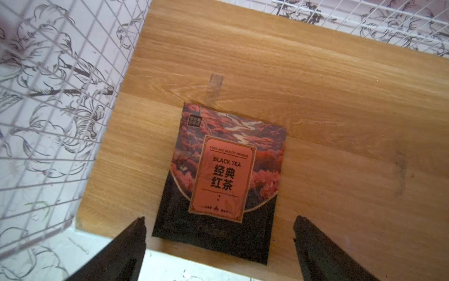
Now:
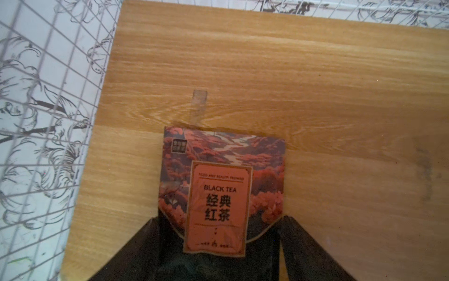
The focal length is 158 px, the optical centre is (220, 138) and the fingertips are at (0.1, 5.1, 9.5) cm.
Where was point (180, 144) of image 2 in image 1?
[196, 120]
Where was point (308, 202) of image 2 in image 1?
[300, 183]
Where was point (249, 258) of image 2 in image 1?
[245, 224]
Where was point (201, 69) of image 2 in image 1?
[220, 57]
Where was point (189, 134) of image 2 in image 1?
[204, 112]
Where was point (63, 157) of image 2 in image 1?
[85, 118]
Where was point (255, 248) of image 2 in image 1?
[251, 218]
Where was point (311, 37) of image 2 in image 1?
[318, 44]
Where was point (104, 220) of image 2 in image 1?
[120, 175]
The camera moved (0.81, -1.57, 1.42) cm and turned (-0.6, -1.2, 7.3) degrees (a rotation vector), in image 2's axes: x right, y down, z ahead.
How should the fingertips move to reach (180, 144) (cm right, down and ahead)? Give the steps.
Match in image 1: (196, 120)
Lens distortion: small
Without the rotation = (196, 120) rotated by (0.6, 1.2, -7.3) degrees = (197, 121)
Disparity in y = 121 - 144 = -23 px
Pixels from centre = 121 - 138 = -17 px
Depth = (focal length × move down - pixels from centre × move ahead) / disparity = (158 × (-1.57) - (-17) × 1.42) / (-23) = (-248.06 - (-24.14)) / (-23) = -223.92 / (-23) = 9.7 cm
Right of the camera = (x - centre x) × depth / focal length = (180 - 220) × 9.7 / 158 = -2.5 cm
Down from the camera = (y - centre y) × depth / focal length = (144 - 138) × 9.7 / 158 = 0.4 cm
Offset = (right, down, depth) - fingertips = (-2.5, 0.4, 9.7) - (0.1, 5.1, 9.5) = (-2.6, -4.7, 0.2) cm
Between the fingers? no
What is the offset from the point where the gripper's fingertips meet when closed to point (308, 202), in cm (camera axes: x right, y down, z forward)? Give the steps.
Match in image 1: (300, 183)
Lens distortion: small
Without the rotation = (300, 183) rotated by (0.6, 1.2, -7.3) degrees = (309, 171)
Disparity in y = 171 - 202 = -31 px
Pixels from centre = 171 - 138 = 33 px
Depth = (focal length × move down - pixels from centre × move ahead) / disparity = (158 × (-1.57) - 33 × 1.42) / (-31) = (-248.06 - 46.86) / (-31) = -294.92 / (-31) = 9.5 cm
Right of the camera ≈ 5.3 cm
Down from the camera ≈ 3.6 cm
Offset = (right, down, depth) - fingertips = (5.3, 3.6, 9.5) - (0.1, 5.1, 9.5) = (5.2, -1.5, 0.0) cm
Between the fingers? no
